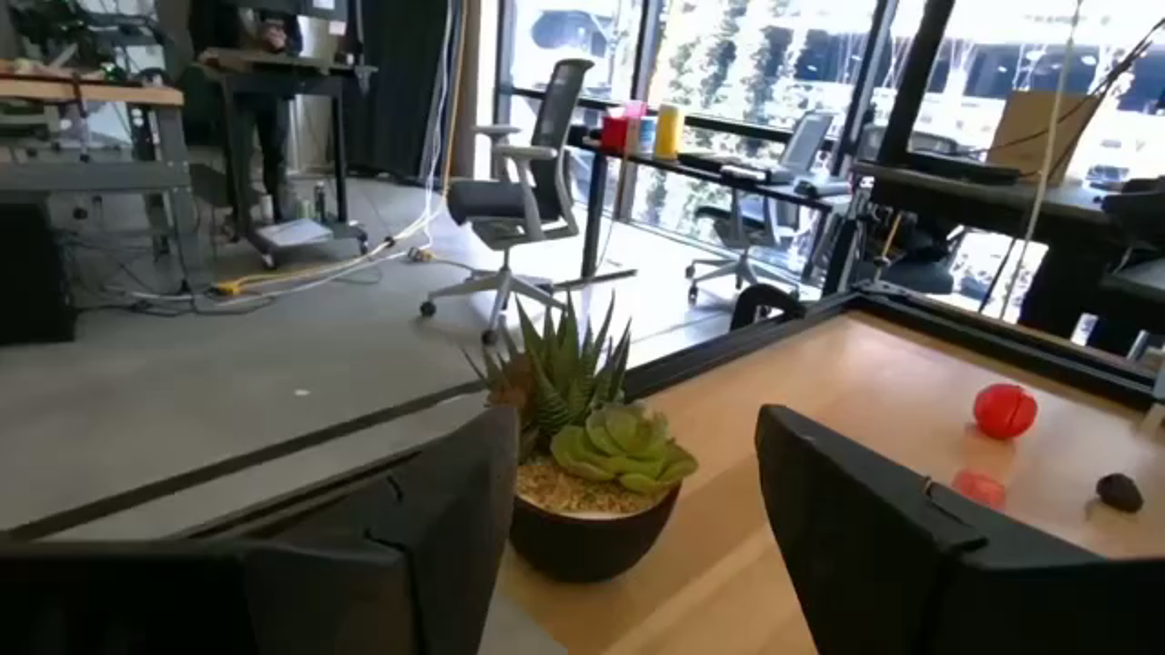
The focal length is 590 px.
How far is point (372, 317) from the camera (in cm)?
264.0
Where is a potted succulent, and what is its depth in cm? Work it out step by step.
Location: (605, 466)
Opposite edges: (561, 319), (620, 572)
Size in the image = √((620 - 561)² + (572 - 319)²) = 260 px
True size ≈ 14.0 cm
Distance = focal length × true size / size in the image = 590 × 14.0 / 260 = 31.8 cm
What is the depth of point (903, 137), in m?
1.070
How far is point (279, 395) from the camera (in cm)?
198.6
